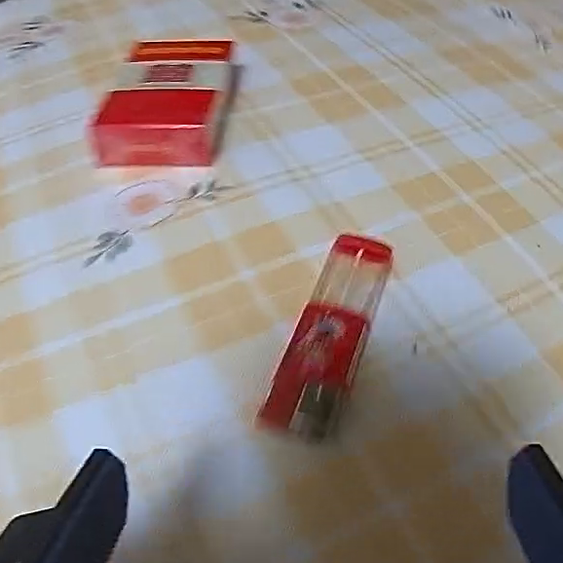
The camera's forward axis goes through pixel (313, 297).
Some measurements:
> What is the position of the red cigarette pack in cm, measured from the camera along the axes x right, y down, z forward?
-6.4, -7.8, 25.2
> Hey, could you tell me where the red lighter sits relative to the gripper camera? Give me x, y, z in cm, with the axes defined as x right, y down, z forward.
0.6, 1.4, 19.3
